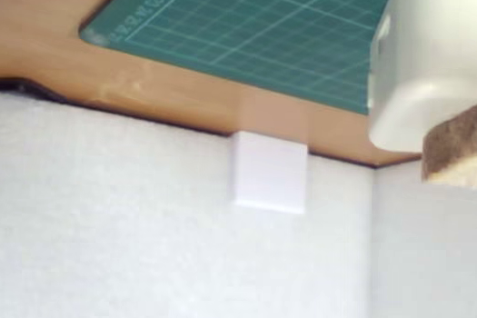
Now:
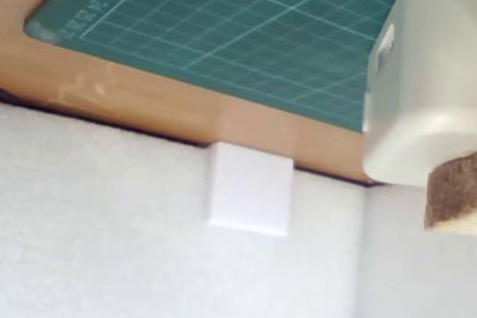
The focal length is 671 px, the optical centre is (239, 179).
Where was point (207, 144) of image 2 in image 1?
[230, 134]
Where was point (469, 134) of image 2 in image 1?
[452, 98]
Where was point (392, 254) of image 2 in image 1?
[401, 228]
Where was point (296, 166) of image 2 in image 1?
[310, 151]
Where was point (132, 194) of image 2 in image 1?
[165, 180]
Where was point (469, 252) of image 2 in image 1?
[470, 220]
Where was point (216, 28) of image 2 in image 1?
[242, 26]
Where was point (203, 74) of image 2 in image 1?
[229, 67]
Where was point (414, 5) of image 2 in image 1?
out of view
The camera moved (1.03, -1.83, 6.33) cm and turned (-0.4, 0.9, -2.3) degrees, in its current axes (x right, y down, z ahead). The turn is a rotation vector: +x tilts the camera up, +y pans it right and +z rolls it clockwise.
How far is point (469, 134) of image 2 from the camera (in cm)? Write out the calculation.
Same point in image 1: (452, 98)
Lens distortion: small
With the camera's turn undone = (452, 98) rotated by (0.4, -0.9, 2.3) degrees = (444, 102)
Disparity in y = 102 - 134 = -32 px
Pixels from centre = 102 - 179 = -77 px
Depth = (focal length * move down - pixels from centre * move ahead) / disparity = (671 * (-1.83) - (-77) * 6.33) / (-32) = (-1227.93 - (-487.41)) / (-32) = -740.52 / (-32) = 23.1 cm
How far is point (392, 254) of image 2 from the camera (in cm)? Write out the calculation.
Same point in image 1: (401, 228)
Lens distortion: small
With the camera's turn undone = (401, 228) rotated by (0.4, -0.9, 2.3) degrees = (388, 229)
Disparity in y = 229 - 254 = -25 px
Pixels from centre = 229 - 179 = 50 px
Depth = (focal length * move down - pixels from centre * move ahead) / disparity = (671 * (-1.83) - 50 * 6.33) / (-25) = (-1227.93 - 316.5) / (-25) = -1544.43 / (-25) = 61.8 cm
